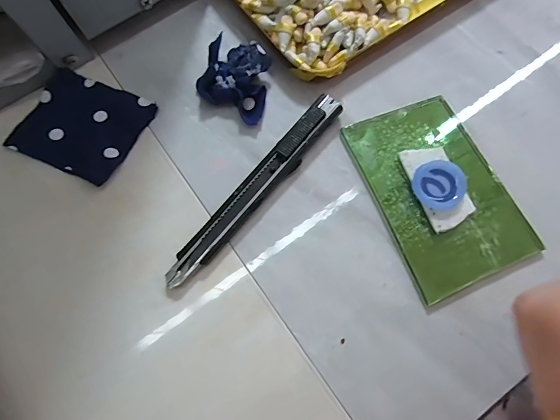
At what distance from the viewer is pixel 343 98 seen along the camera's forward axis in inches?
8.54

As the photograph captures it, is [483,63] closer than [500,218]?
No

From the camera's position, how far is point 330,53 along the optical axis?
8.27 inches

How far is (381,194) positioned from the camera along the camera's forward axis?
0.642 ft

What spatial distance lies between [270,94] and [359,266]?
115mm

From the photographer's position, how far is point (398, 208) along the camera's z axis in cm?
19.3

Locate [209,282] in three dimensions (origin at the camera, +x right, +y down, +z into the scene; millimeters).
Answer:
(-37, 38, 189)

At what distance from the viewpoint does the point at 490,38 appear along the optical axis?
0.744ft

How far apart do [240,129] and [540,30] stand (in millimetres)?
200

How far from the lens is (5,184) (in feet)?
0.654

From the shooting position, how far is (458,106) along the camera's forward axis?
0.698ft

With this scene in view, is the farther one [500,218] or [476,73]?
[476,73]

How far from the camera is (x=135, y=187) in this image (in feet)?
0.669

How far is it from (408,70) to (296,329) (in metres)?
0.168

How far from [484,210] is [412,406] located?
106 millimetres

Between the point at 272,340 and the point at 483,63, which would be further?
the point at 483,63

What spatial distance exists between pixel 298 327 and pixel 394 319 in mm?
48

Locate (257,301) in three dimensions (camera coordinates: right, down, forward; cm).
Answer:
(-1.2, 4.7, 18.6)

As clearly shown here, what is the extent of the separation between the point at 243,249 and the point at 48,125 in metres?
0.138

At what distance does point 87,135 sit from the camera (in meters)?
0.211

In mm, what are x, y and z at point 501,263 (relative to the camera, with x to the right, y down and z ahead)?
(113, 27, 183)
